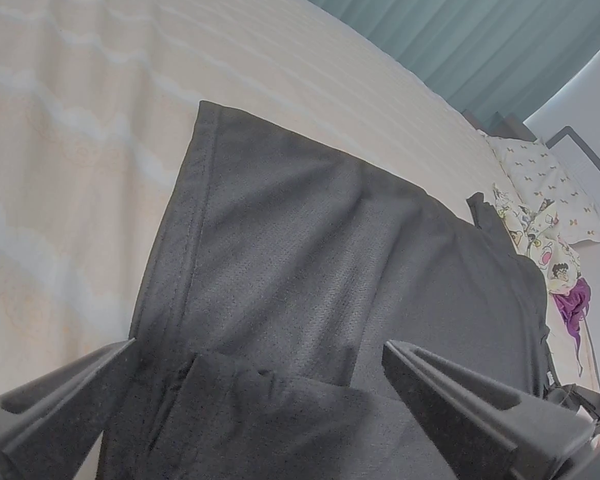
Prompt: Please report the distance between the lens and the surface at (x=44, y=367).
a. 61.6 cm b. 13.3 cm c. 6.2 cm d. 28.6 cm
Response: c

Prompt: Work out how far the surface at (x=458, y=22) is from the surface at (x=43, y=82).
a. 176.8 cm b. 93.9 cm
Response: a

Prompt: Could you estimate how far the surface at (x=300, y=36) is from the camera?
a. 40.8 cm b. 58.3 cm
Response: a

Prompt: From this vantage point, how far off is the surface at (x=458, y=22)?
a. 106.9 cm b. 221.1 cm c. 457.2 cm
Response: a

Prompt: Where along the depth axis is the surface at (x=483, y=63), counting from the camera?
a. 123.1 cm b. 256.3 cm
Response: a

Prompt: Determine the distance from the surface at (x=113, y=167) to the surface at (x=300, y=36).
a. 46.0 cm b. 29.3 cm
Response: a

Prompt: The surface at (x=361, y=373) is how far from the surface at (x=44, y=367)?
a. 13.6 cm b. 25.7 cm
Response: a

